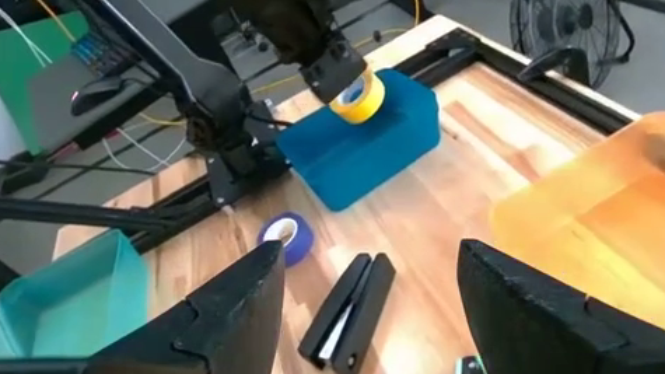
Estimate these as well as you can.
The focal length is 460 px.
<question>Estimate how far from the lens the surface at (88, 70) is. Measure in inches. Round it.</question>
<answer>I'd estimate 46in.</answer>
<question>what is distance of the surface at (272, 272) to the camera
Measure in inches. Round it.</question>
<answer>It's about 4in away.</answer>
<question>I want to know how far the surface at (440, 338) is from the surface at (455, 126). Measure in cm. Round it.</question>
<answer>It's about 29cm.</answer>
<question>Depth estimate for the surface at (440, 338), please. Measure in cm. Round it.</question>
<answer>I'd say 40cm.</answer>
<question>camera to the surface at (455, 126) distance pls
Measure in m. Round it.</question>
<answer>I'd say 0.58m.</answer>
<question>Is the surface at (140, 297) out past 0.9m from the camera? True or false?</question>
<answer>False</answer>
